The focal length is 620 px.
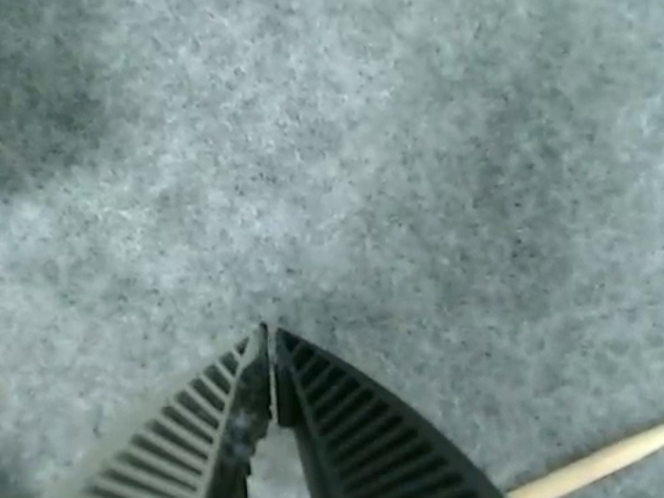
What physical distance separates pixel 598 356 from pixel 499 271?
3.5 cm

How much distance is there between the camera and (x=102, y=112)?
0.12 m

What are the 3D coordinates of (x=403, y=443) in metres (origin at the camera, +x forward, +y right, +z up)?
(0.090, 0.011, -0.029)

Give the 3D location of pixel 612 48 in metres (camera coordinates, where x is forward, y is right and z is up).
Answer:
(0.142, 0.063, 0.045)

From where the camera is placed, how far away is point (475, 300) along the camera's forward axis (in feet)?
0.47

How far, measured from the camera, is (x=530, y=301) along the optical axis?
14.5 cm

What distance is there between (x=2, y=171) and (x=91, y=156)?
0.054ft

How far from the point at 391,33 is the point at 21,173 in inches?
3.10

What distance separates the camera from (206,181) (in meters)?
0.13

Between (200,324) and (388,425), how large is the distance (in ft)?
0.17

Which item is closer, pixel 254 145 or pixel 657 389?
pixel 254 145

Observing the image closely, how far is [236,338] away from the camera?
13.2 cm

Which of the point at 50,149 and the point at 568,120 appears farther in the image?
the point at 568,120

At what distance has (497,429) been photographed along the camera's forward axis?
14.8cm

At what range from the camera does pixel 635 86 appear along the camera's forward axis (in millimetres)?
144

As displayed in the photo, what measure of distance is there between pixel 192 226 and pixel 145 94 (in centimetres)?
2.7

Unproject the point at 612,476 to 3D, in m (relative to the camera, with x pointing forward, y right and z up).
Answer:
(0.157, 0.071, -0.058)

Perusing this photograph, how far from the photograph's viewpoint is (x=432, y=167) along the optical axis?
13.7 cm

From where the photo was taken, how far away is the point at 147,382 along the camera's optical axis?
0.424ft

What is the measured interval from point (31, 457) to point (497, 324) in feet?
0.34
